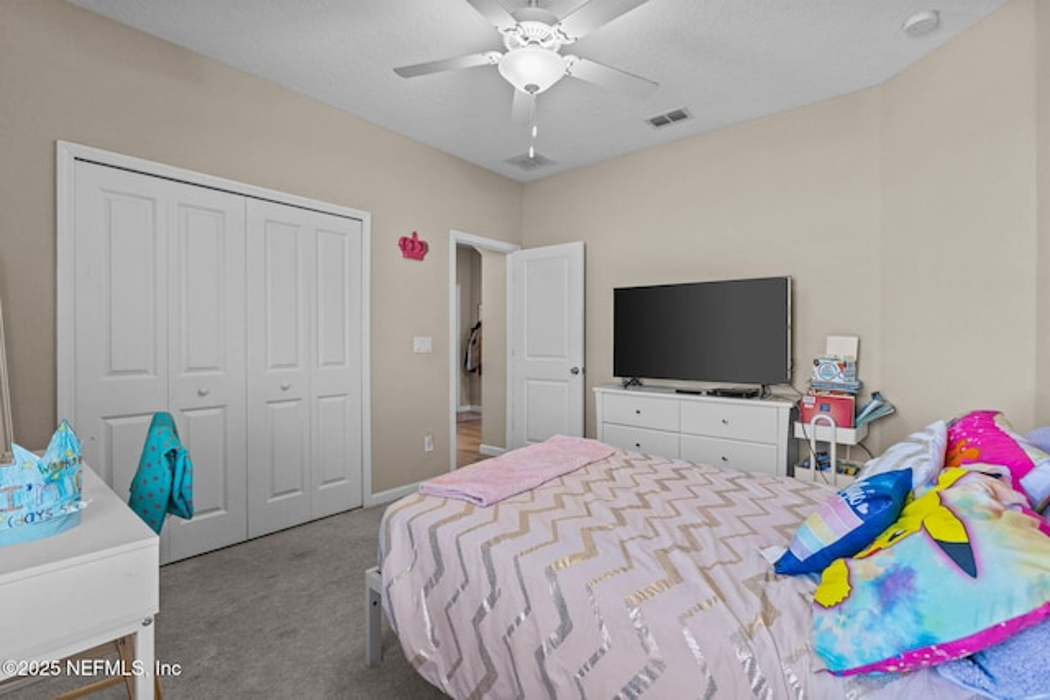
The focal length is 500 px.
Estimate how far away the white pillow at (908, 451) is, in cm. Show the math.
Edges: (856, 479), (947, 425)
Actual size ~ 33.3 cm
Apparent size = sqrt((947 - 856)**2 + (479 - 425)**2) = 106 px
Depth = focal length * actual size / apparent size = 500 * 33.3 / 106 = 157.1 cm
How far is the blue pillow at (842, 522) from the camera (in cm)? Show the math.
Edges: (784, 575), (909, 468)
Actual size ~ 40.4 cm
Apparent size = sqrt((909 - 784)**2 + (575 - 468)**2) = 165 px
Depth = focal length * actual size / apparent size = 500 * 40.4 / 165 = 122.4 cm
